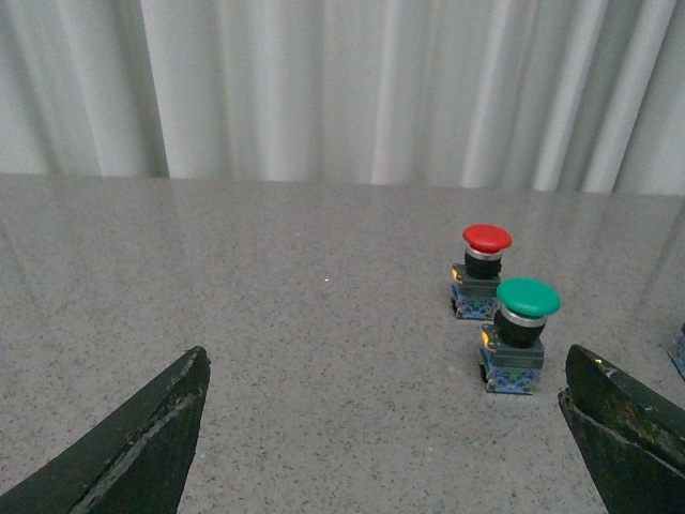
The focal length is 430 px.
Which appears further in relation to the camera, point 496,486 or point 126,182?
point 126,182

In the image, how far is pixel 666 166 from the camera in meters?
0.65

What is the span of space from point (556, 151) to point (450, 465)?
0.56 m

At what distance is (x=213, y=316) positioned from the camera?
365 millimetres

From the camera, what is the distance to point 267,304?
383 millimetres

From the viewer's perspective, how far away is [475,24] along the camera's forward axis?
22.73 inches

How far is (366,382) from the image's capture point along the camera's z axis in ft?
0.99

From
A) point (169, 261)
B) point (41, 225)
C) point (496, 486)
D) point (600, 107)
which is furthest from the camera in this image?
point (600, 107)

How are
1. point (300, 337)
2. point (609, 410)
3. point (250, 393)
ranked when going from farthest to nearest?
point (300, 337) → point (250, 393) → point (609, 410)

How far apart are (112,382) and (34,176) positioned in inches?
22.33

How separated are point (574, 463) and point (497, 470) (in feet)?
0.16

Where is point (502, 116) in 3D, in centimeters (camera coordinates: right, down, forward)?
(23.7, -21.7, 62.8)

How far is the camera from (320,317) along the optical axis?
368 mm

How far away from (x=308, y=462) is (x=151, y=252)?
318 mm

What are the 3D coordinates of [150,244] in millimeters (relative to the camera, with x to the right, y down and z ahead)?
(-217, -21, 482)

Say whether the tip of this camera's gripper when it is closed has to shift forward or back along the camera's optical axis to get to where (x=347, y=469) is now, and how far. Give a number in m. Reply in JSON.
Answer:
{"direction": "forward", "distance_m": 0.140}

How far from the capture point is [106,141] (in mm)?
654

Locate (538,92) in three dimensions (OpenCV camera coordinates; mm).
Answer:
(290, -251, 624)

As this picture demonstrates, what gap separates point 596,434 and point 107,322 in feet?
1.20

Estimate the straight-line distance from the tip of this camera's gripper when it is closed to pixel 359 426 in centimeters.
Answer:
18.5

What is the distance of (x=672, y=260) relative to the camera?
478mm

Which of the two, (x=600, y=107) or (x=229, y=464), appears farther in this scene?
(x=600, y=107)

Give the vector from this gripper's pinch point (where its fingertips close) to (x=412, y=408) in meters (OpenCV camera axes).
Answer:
(0.038, 0.075, 0.180)

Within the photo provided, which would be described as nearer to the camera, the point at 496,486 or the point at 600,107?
the point at 496,486

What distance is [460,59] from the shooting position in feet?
1.98

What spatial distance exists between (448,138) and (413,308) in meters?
0.37

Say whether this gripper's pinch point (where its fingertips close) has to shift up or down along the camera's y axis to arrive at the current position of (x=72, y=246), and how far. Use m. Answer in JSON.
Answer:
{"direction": "up", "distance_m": 0.040}
